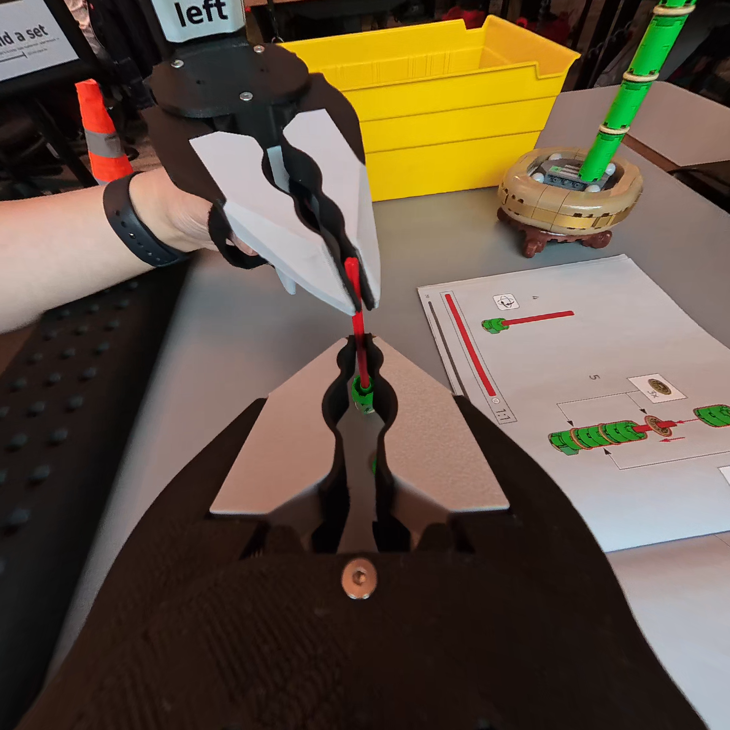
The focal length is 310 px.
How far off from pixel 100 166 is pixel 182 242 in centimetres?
104.5

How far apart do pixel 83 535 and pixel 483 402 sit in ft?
0.747

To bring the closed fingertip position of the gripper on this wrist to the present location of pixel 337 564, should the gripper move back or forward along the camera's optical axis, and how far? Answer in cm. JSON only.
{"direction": "back", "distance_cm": 10.1}

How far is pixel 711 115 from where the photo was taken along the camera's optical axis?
40.0 cm

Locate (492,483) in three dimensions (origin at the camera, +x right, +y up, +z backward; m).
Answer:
(0.029, -0.027, -0.069)

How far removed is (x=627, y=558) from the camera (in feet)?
0.451

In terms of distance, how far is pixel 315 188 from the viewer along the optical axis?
0.460 feet

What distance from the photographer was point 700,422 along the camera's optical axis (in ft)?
0.531

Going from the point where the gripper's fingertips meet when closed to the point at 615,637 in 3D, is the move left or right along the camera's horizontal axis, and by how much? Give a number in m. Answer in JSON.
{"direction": "right", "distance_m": 0.040}

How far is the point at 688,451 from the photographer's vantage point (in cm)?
15.2

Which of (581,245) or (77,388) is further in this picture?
(581,245)

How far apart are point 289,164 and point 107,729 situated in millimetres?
172

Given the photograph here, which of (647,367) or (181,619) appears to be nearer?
(181,619)

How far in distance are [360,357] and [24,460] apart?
0.193 meters

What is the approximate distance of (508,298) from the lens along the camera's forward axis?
239 mm

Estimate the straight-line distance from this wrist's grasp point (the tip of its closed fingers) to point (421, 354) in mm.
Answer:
75

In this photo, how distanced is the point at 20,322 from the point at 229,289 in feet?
0.536

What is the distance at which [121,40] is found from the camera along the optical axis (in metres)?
2.121

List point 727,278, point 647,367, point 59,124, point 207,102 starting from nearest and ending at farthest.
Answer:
point 207,102, point 647,367, point 727,278, point 59,124

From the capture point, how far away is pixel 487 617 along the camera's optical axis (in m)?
0.046

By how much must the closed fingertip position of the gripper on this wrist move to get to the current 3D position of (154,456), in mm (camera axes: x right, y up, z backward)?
(-126, -69, -33)

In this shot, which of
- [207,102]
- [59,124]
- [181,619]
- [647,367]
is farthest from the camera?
[59,124]

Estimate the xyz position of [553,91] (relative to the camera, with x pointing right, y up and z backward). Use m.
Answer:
(0.164, 0.237, -0.265)

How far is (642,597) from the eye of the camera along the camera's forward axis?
130mm

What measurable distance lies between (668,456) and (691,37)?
8.904ft

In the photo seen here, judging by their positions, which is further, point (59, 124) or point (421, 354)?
point (59, 124)

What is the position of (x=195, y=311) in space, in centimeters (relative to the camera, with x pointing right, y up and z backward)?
(-14.2, 4.5, -25.8)
